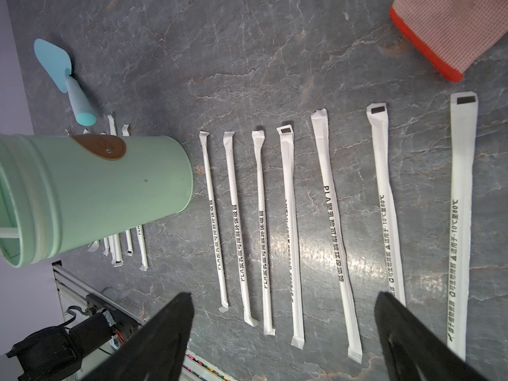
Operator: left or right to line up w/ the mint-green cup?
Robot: left
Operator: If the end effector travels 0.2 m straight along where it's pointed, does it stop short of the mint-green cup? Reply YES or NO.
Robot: NO
